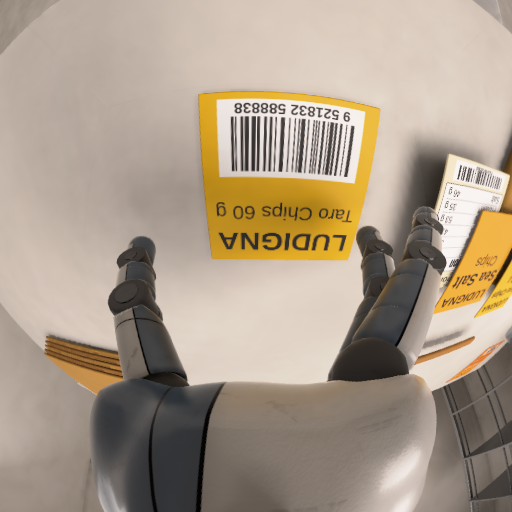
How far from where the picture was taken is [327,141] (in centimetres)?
13.6

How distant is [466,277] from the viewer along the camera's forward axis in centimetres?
16.8

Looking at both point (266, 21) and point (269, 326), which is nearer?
point (266, 21)

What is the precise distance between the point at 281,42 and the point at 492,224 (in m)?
0.246

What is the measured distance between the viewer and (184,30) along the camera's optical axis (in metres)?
0.086

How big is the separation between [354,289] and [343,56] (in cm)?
22.3

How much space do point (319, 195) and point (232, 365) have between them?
305 mm

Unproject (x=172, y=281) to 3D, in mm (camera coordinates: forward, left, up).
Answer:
(221, 88, -27)

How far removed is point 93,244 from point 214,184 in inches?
6.02

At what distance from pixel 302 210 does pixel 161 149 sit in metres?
0.120

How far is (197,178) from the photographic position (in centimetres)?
15.6

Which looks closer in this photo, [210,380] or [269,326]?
[269,326]

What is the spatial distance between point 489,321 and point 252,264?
662 mm

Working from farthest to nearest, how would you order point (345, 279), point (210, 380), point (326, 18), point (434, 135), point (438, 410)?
1. point (438, 410)
2. point (210, 380)
3. point (345, 279)
4. point (434, 135)
5. point (326, 18)

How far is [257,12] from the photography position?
80 millimetres

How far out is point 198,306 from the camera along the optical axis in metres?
0.244

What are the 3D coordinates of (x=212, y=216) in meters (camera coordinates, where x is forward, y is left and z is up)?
(0.174, 0.035, 0.032)

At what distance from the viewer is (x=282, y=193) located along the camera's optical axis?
0.162m

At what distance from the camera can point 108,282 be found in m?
0.225

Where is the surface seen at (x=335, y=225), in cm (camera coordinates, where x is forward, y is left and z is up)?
(17.8, -6.8, 2.6)

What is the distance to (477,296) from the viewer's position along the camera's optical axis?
19.1 centimetres

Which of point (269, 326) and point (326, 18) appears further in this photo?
point (269, 326)

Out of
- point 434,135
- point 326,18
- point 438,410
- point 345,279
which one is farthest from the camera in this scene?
point 438,410
